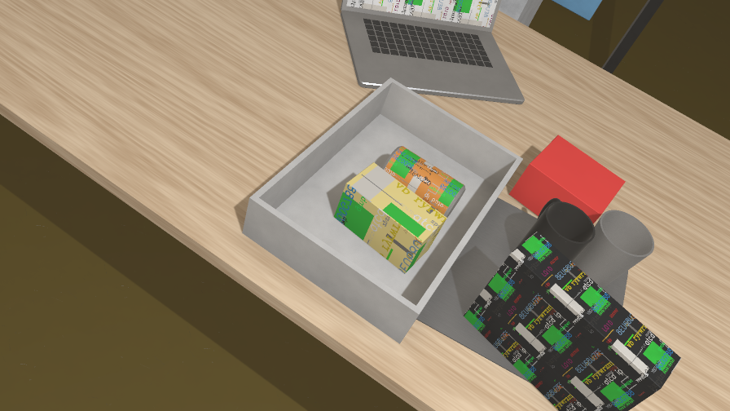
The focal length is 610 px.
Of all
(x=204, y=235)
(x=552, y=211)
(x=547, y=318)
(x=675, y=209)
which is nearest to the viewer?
(x=547, y=318)

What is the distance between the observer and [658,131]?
51.53 inches

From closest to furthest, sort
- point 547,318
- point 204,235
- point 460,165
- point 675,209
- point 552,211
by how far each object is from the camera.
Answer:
point 547,318, point 204,235, point 552,211, point 460,165, point 675,209

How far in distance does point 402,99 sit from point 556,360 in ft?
1.631

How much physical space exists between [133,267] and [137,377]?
299 mm

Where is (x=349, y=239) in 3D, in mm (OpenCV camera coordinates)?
(-22, 49, 881)

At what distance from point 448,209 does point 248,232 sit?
0.968 ft

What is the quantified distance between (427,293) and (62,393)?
0.951 metres

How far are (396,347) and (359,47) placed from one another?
24.79 inches

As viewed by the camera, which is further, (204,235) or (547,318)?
(204,235)

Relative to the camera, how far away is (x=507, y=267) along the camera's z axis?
753 mm

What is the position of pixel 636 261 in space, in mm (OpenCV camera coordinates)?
(386, 79, 871)

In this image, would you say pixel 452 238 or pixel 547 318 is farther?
pixel 452 238

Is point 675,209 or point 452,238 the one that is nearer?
point 452,238

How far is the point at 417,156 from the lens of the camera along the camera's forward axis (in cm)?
93.8

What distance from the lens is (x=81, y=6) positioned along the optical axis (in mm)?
1056

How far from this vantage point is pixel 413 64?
1197 millimetres

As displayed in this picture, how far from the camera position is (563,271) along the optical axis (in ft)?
2.431

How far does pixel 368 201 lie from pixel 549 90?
647mm

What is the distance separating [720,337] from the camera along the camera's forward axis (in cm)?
96.2

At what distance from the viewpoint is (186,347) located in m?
1.449

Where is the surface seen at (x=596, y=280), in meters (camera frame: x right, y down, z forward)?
(0.348, 0.113, 0.921)

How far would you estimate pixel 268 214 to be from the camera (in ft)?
2.575
